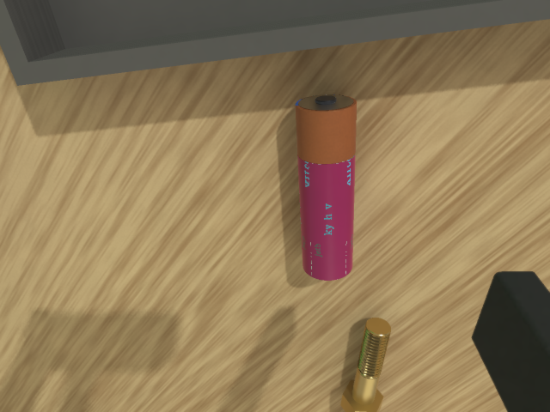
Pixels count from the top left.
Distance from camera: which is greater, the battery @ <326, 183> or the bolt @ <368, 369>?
The bolt.
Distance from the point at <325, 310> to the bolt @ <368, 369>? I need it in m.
About 0.035 meters.
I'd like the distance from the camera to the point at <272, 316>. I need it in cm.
About 20.9 centimeters.
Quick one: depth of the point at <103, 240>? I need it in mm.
About 190 millimeters.
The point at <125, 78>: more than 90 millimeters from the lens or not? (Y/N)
Y.
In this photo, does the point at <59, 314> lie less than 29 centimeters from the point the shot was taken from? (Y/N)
Y.
